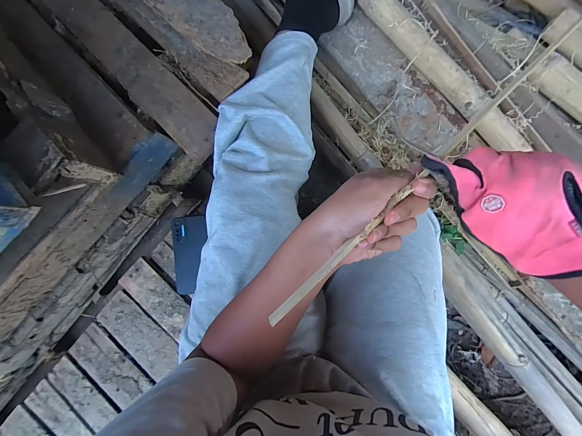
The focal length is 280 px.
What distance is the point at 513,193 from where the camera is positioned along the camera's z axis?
23.8 cm

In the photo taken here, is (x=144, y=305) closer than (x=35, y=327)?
Yes

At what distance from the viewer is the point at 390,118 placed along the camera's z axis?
0.66 m

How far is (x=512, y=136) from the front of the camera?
1.850 ft

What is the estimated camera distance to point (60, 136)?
0.40 m

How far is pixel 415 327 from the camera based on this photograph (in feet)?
1.34

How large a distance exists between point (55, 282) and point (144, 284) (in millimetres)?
208

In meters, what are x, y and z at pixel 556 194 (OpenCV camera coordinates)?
(0.222, -0.019, 0.235)

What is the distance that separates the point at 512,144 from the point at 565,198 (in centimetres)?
41.3

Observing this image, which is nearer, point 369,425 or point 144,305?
point 369,425

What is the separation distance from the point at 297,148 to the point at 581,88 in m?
0.54

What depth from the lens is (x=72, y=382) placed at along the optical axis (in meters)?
0.67

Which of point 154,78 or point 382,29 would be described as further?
point 382,29

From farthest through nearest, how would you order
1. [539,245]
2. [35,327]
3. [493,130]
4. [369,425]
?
[35,327] > [493,130] > [369,425] > [539,245]

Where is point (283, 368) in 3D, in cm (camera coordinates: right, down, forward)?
(-1.0, 21.9, 41.1)

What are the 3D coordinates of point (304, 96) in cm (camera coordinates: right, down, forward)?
(2.6, -23.4, 54.3)

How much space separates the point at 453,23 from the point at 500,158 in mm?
472

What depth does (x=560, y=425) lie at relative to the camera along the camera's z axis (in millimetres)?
602

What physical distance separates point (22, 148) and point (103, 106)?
0.518 feet

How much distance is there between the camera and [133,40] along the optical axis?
51.8 cm

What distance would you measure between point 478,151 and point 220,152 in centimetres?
36.8

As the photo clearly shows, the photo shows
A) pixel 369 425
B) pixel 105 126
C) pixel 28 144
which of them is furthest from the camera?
pixel 105 126

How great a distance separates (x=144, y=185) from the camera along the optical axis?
1.949ft
